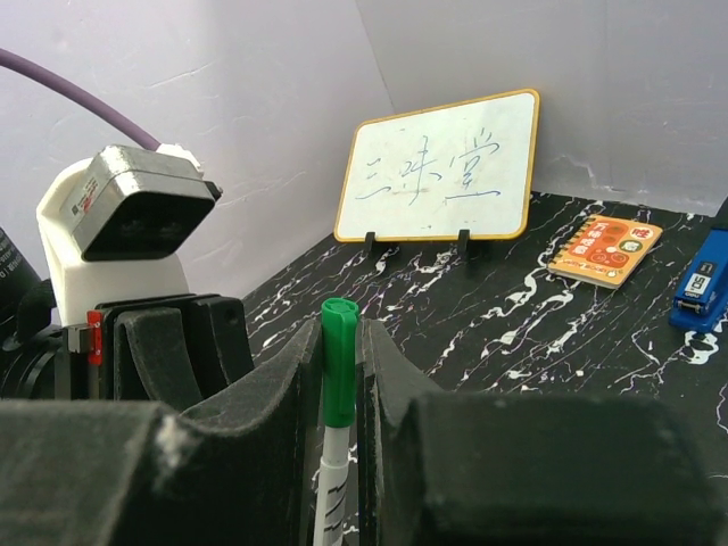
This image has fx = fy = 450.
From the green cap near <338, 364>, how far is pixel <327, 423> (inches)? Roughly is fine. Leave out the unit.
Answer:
1
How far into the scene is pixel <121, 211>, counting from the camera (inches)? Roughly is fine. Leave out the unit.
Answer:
6
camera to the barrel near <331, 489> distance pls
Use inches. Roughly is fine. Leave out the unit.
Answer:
6
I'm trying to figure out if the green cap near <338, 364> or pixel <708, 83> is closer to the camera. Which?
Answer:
green cap near <338, 364>
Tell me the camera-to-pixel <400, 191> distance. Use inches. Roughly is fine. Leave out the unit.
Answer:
26
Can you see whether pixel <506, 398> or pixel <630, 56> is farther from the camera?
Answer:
pixel <630, 56>
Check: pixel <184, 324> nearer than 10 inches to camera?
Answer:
yes
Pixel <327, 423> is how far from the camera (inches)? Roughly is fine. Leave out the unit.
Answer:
6
